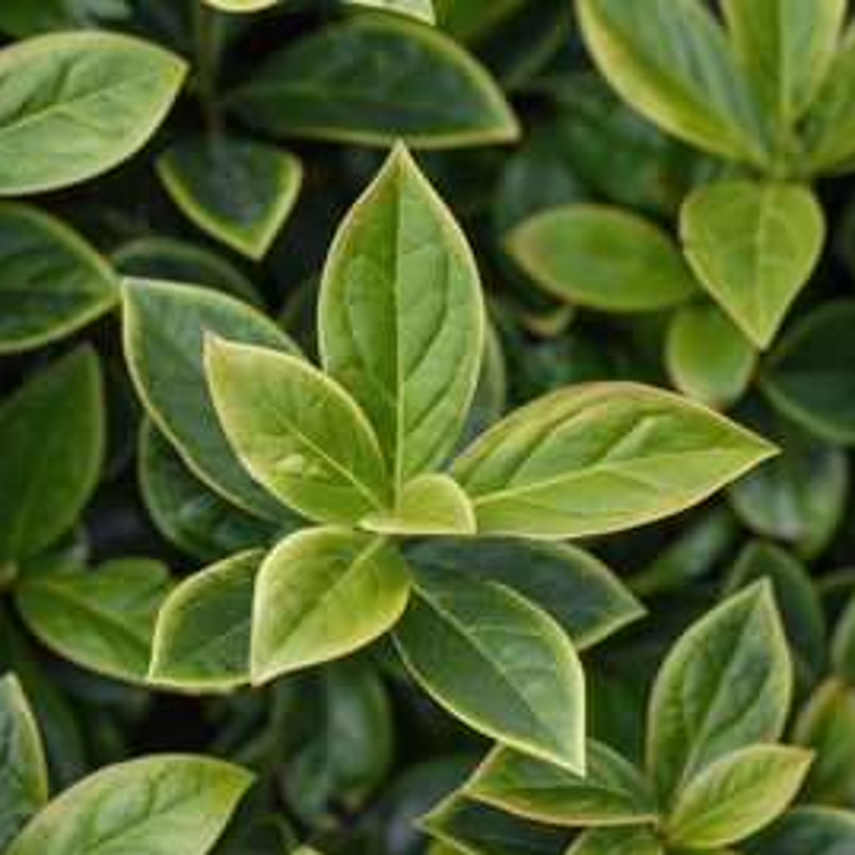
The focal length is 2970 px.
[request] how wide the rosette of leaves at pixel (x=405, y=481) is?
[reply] 0.109 metres.
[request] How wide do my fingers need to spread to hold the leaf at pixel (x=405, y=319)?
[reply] 0.031 metres.
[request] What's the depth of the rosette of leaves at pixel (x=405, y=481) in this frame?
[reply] 0.562 metres.
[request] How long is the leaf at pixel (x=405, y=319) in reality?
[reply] 0.061 metres.
